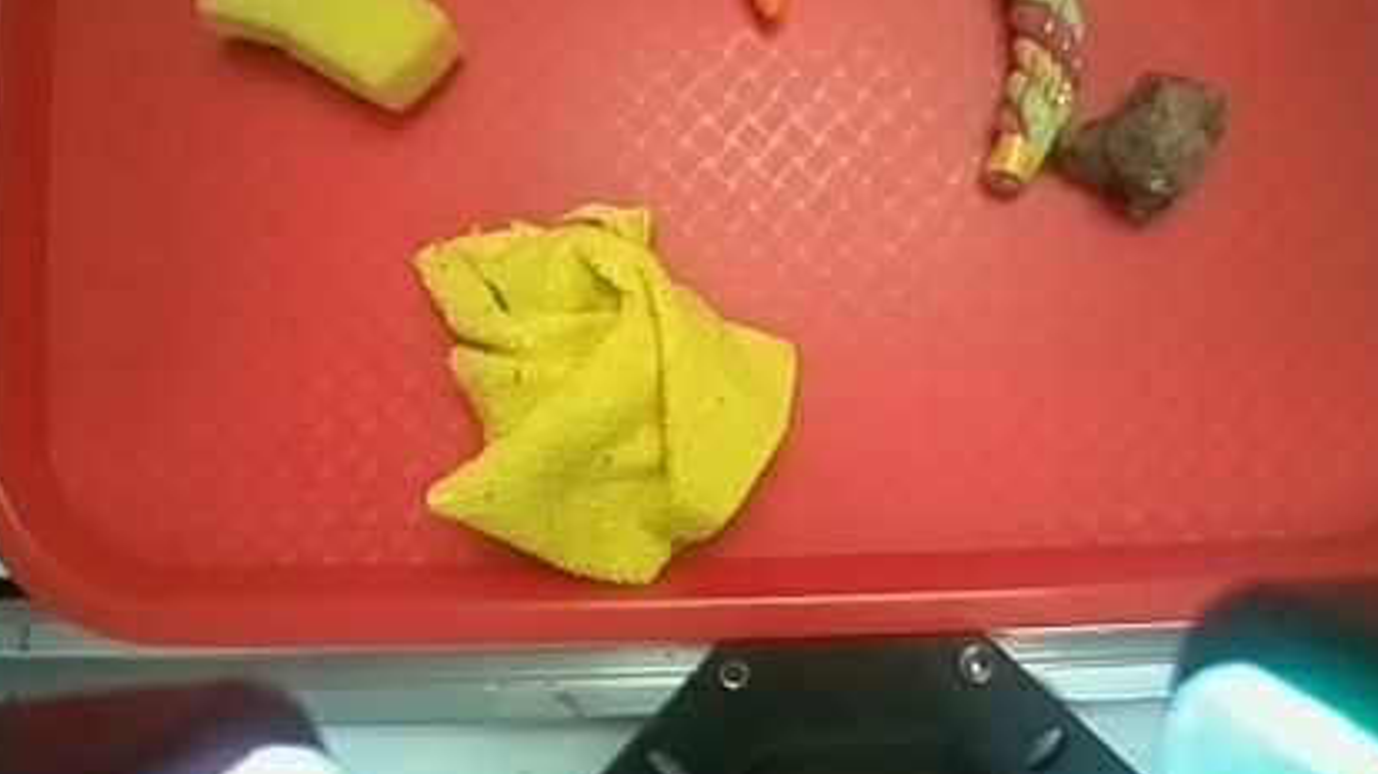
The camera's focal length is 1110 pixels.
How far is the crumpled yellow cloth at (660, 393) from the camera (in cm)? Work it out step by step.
Actual size ≈ 7.7 cm
Edge pixels: (473, 404), (796, 386)
Size in pixels = sqrt((796 - 473)^2 + (404 - 386)^2) = 324 px
Depth = focal length * actual size / size in pixels = 1110 * 7.7 / 324 = 26.4 cm
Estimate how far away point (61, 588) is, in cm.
26.4
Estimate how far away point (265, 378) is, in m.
0.280
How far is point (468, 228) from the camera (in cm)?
28.3
